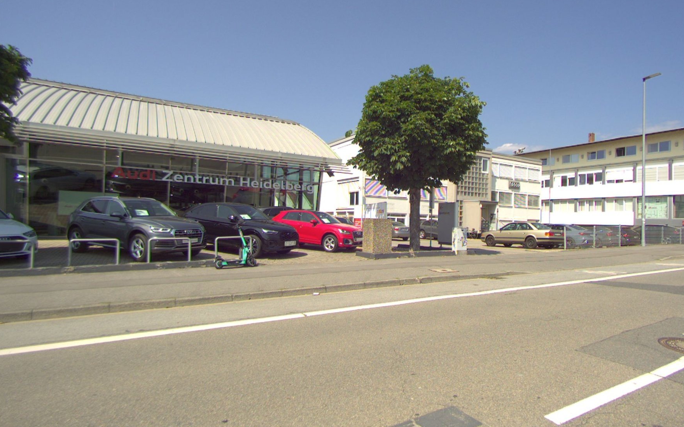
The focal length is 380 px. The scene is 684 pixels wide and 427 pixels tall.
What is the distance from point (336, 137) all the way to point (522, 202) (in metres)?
23.4

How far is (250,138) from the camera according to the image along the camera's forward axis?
19895 mm

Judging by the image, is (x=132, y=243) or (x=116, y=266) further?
(x=132, y=243)

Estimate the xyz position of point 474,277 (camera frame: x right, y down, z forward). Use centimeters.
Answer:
(362, 167, 1028)

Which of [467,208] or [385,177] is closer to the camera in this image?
[385,177]

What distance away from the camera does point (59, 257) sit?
10.1 meters

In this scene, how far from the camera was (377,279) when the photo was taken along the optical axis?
9.22 m

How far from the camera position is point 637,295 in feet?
23.2

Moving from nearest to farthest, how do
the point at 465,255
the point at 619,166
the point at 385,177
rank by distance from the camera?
the point at 465,255
the point at 385,177
the point at 619,166

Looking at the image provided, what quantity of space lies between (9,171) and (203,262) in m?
11.0

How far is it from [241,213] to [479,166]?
1267 inches

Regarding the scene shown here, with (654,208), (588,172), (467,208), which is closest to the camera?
(467,208)

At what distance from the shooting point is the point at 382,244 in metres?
13.2

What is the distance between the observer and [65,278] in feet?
26.9

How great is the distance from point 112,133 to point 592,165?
5309 centimetres

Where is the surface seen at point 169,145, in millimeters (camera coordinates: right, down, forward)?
(-7348, -2787, 16546)

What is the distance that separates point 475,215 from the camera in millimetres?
36421

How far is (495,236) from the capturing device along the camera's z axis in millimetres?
22115

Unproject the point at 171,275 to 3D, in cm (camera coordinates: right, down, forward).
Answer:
(-380, 134, 870)

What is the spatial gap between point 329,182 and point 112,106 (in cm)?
2241

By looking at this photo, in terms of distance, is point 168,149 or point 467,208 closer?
point 168,149

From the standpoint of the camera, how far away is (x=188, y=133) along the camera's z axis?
18252 mm

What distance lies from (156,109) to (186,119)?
1.82 m
